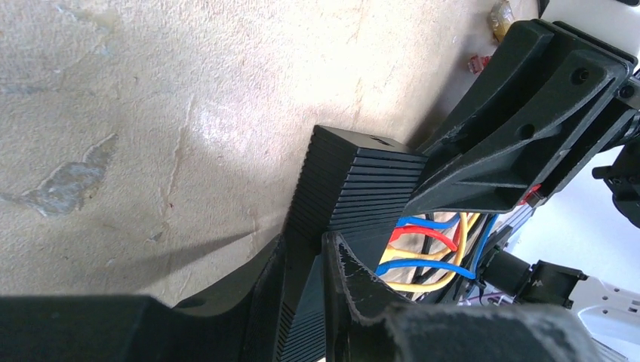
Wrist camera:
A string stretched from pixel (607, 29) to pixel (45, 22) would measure 23.0 cm.
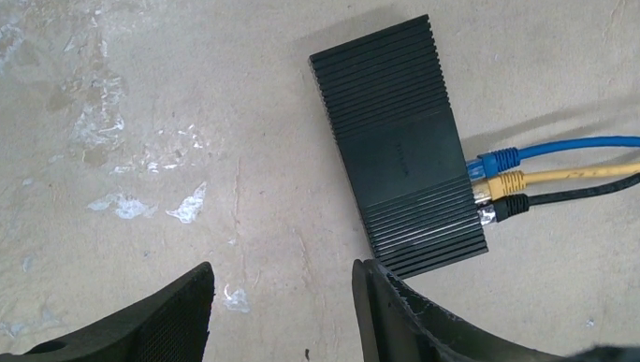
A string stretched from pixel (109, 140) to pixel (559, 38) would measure 28.0 cm.
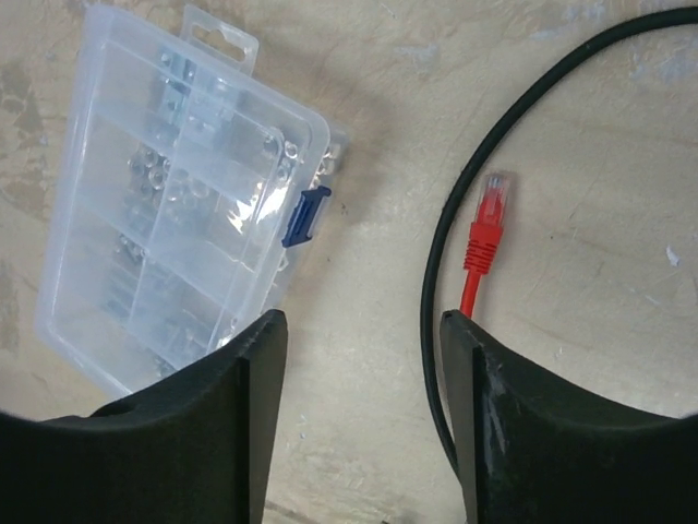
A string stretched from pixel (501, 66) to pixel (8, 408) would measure 47.2 cm.
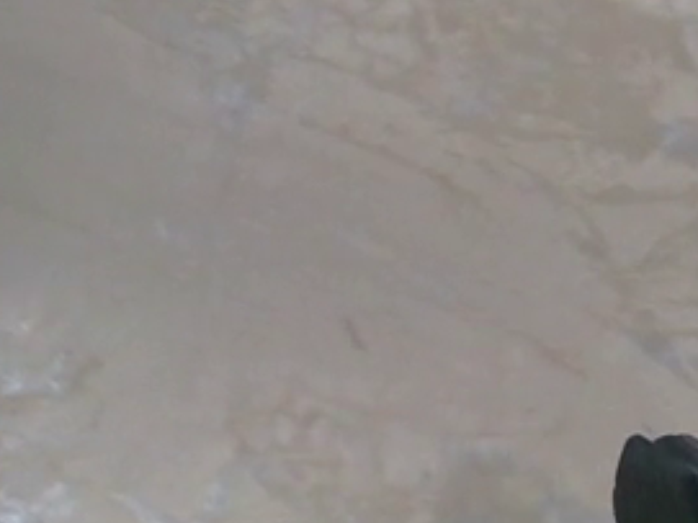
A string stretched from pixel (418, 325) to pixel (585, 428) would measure 6.6 cm.
